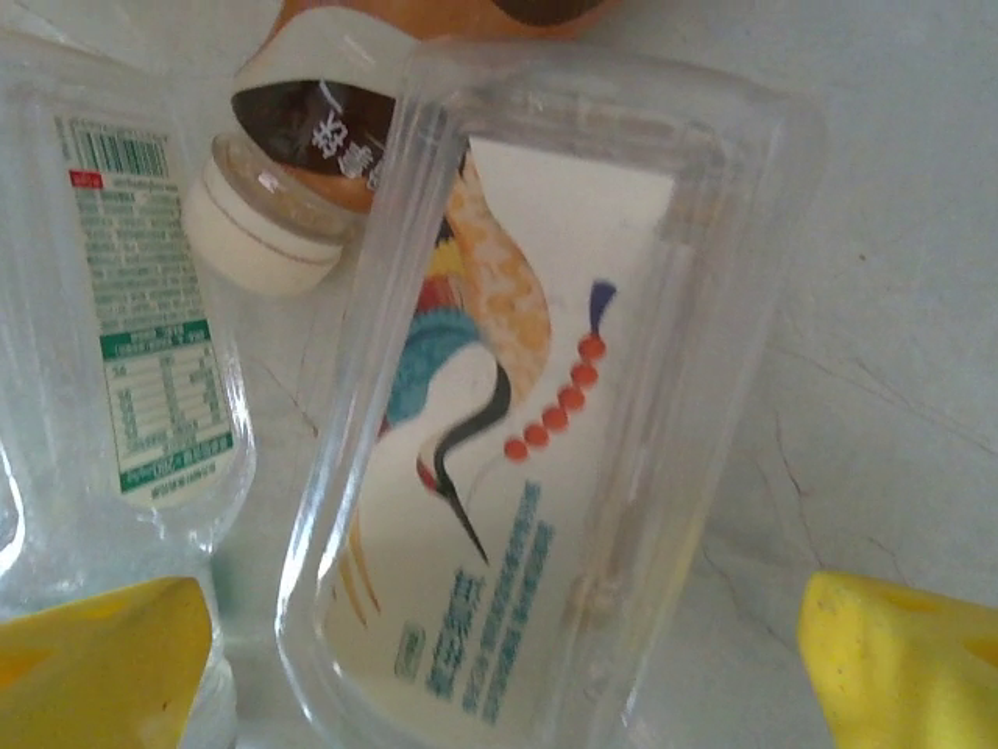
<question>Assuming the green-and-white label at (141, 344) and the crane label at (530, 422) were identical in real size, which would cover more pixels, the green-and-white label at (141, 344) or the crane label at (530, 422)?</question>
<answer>The crane label.</answer>
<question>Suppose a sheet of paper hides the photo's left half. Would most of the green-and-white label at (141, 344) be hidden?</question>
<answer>Yes.</answer>
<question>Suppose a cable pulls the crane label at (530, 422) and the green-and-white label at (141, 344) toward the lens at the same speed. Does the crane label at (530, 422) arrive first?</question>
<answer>Yes.</answer>
